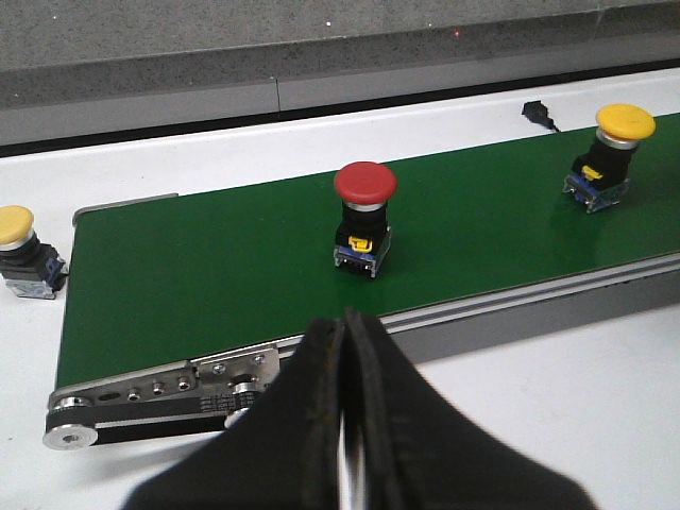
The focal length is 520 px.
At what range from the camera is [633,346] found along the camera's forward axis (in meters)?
0.400

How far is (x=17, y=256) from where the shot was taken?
39.9 cm

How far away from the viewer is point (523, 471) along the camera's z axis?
0.061 metres

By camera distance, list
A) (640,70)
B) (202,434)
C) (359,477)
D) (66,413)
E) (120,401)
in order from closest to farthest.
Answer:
(359,477) < (66,413) < (120,401) < (202,434) < (640,70)

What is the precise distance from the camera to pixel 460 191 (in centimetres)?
41.8

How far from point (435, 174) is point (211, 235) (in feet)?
0.611

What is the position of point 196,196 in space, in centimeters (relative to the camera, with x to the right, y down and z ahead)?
(-11.5, -2.8, 41.5)

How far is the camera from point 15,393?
1.233 feet

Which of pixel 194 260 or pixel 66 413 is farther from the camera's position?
pixel 194 260

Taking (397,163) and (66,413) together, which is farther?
(397,163)

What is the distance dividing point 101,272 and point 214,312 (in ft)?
0.295

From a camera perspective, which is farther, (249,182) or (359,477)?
(249,182)

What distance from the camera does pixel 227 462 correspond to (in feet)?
0.206

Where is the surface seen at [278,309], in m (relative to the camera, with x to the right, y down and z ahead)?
(-0.041, 0.051, 0.341)

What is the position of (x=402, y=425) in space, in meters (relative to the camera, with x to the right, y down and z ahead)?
(0.008, 0.027, 0.072)

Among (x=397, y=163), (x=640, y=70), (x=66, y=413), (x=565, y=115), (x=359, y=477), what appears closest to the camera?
(x=359, y=477)

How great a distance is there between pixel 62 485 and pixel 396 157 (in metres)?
0.407

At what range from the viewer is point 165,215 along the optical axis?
0.401 m

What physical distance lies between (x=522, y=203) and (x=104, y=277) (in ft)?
1.024

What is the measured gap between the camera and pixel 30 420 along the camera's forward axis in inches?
14.25

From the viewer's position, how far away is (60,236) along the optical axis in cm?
48.3

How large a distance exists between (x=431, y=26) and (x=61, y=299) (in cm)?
44.8

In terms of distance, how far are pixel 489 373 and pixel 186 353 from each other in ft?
0.706
